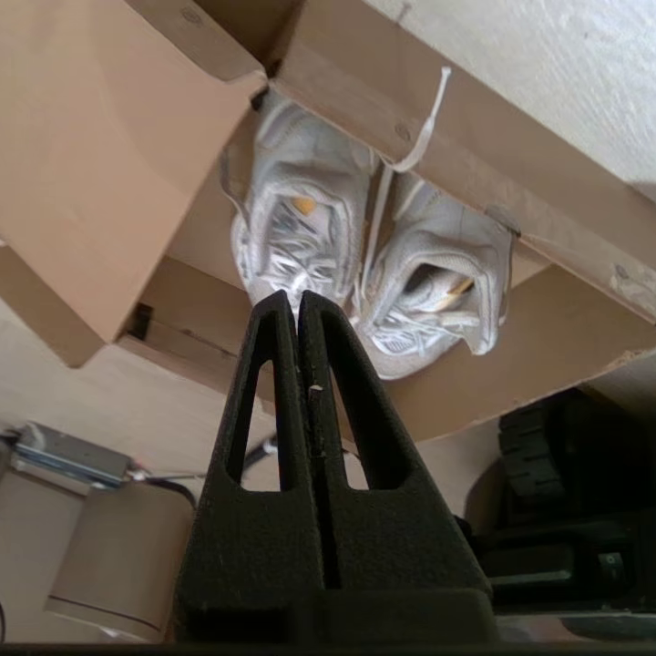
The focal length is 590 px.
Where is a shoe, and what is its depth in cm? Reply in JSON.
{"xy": [415, 315], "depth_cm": 46.2}
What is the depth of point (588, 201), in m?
0.413
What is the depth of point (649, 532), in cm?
46.4
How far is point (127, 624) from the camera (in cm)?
114.4
